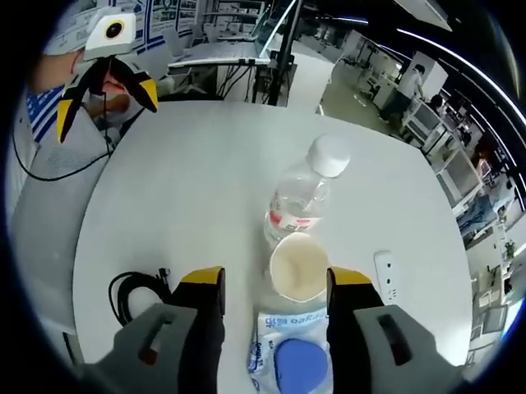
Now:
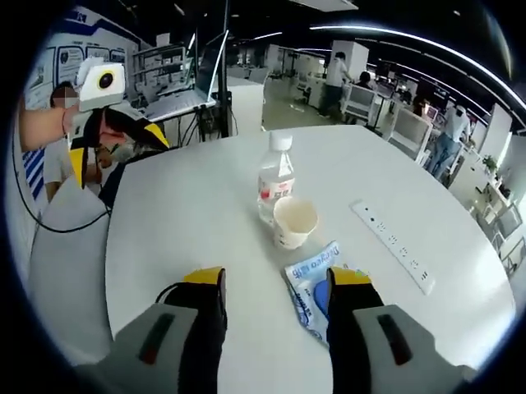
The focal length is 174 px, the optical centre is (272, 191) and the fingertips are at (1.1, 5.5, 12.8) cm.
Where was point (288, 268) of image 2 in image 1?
[263, 315]
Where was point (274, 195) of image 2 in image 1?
[285, 226]
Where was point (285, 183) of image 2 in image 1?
[307, 219]
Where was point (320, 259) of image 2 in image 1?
[304, 318]
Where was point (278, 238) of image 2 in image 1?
[270, 273]
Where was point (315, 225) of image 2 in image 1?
[319, 292]
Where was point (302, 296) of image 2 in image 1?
[263, 347]
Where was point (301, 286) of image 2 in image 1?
[267, 337]
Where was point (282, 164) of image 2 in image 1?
[315, 196]
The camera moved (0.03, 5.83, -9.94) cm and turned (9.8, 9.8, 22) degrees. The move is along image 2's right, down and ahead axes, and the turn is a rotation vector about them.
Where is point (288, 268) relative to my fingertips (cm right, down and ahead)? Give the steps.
Same point in image 1: (263, 315)
Lens distortion: too large to triangulate
Depth by eye: about 24.4 cm
Right of the camera: about 2.5 cm
Down from the camera: about 11.8 cm
From the fingertips = (right, down, depth) - fingertips = (2.5, 11.8, 24.4) - (1.1, 5.5, 12.8) = (1.4, 6.3, 11.6) cm
Between the fingers? no
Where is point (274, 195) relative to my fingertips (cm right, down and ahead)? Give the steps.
Same point in image 1: (285, 226)
Lens distortion: small
Corrected for the turn = (285, 226) rotated by (-9.8, -9.8, -22) degrees = (274, 255)
Shift in y = 255 - 195 = 60 px
Pixels from centre = 255 - 191 = 64 px
Depth = (focal length * move down - pixels from centre * move ahead) / shift = (174 * 5.83 - 64 * (-9.94)) / 60 = (1014.42 - (-636.16)) / 60 = 1650.58 / 60 = 27.5 cm
Right of the camera = (x - centre x) * depth / focal length = (274 - 272) * 27.5 / 174 = 0.3 cm
Down from the camera = (y - centre y) * depth / focal length = (195 - 191) * 27.5 / 174 = 0.6 cm
From the fingertips = (right, down, depth) - fingertips = (0.3, 0.6, 27.5) - (1.1, 5.5, 12.8) = (-0.8, -4.9, 14.7) cm
Between the fingers? no
